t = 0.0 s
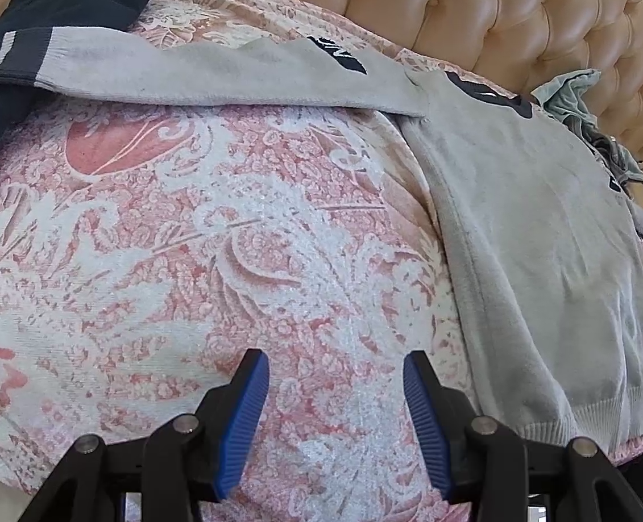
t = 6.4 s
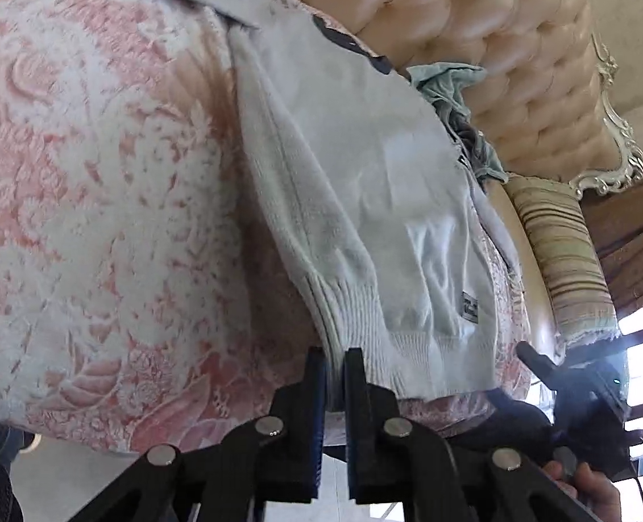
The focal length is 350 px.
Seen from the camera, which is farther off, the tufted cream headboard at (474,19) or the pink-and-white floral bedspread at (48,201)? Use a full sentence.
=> When the tufted cream headboard at (474,19) and the pink-and-white floral bedspread at (48,201) are compared by camera distance, the farther is the tufted cream headboard.
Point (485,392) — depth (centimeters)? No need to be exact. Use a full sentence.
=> The estimated depth of point (485,392) from the camera is 27 cm.
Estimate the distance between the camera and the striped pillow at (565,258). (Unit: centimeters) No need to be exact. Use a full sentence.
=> The camera is separated from the striped pillow at (565,258) by 80 cm.
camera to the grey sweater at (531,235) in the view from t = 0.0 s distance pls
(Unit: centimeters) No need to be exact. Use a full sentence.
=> The estimated depth of the grey sweater at (531,235) in the view from t = 0.0 s from the camera is 24 cm.
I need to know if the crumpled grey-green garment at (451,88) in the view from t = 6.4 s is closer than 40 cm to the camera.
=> nope
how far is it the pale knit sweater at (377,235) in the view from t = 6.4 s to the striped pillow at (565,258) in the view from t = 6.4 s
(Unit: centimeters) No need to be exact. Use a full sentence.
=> The striped pillow at (565,258) in the view from t = 6.4 s lies at a distance from the pale knit sweater at (377,235) in the view from t = 6.4 s of about 84 cm.
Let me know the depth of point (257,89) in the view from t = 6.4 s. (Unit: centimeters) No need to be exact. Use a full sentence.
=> The range from the camera to point (257,89) in the view from t = 6.4 s is 18 cm.
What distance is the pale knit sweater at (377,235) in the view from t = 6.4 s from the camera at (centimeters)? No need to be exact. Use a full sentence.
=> The z-distance from the camera to the pale knit sweater at (377,235) in the view from t = 6.4 s is 24 cm.
